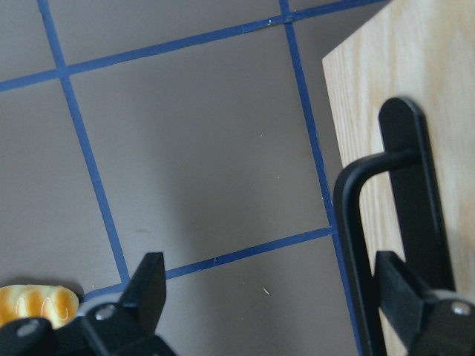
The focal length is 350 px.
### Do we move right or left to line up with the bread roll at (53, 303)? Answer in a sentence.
The side of the gripper that the bread roll at (53, 303) is on is the left.

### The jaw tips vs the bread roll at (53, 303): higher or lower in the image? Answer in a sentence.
In the image, the jaw tips appear higher than the bread roll at (53, 303).

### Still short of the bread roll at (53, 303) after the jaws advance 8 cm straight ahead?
Yes

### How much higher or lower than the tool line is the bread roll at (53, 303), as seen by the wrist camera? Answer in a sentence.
In tool coordinates, the vertical delta from the gripper's pointing axis to the bread roll at (53, 303) is 12.3 cm down.

